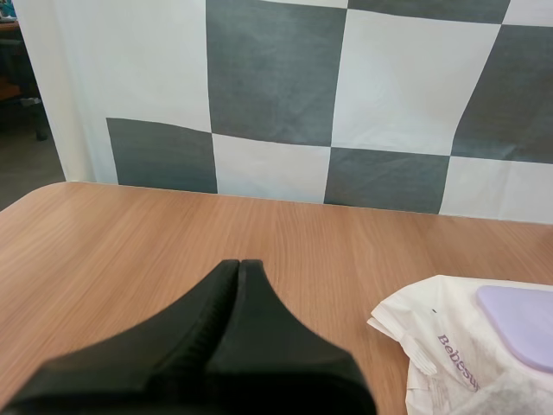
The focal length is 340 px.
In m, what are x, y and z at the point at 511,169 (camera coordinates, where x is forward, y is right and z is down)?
(0.428, 0.294, -0.047)

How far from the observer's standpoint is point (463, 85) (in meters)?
0.380

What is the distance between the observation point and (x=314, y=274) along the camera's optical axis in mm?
337

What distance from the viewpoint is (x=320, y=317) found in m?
0.290

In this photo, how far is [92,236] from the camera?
0.369 m

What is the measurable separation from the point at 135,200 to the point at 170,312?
0.395 m

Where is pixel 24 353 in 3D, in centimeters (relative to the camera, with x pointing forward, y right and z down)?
(24.6, -19.0, 10.8)

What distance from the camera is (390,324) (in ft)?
0.808

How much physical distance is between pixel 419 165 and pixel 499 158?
0.329 feet

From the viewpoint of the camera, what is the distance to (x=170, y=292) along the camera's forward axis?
305 millimetres

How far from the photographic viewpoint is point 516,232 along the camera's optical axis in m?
0.427

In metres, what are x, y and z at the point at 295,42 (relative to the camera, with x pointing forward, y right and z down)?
(0.381, 0.014, -0.186)

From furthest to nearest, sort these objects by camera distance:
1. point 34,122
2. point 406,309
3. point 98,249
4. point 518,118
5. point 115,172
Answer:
1. point 34,122
2. point 115,172
3. point 518,118
4. point 98,249
5. point 406,309

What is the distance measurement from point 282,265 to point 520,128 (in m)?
0.331

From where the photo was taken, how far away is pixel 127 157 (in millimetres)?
473

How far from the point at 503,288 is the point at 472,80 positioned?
25.6 centimetres

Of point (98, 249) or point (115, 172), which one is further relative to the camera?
point (115, 172)

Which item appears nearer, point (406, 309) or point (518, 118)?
point (406, 309)

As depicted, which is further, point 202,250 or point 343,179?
point 343,179

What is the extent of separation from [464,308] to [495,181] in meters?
0.279

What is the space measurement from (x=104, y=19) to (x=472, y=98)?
1.444 feet

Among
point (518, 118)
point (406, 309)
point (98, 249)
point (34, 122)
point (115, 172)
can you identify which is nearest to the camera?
point (406, 309)

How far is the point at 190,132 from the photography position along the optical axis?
443 mm
